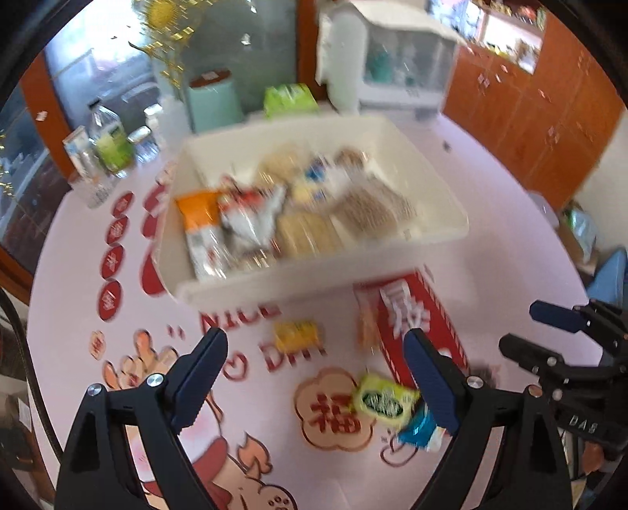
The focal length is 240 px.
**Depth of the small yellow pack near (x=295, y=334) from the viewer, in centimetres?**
22.5 centimetres

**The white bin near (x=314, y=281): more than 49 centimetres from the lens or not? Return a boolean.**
false

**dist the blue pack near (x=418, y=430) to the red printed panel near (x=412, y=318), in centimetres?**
12.6 centimetres

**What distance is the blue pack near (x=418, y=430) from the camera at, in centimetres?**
17.5 centimetres

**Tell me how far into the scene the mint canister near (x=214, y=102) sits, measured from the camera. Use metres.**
0.359 metres

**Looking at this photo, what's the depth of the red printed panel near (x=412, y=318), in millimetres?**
254 millimetres

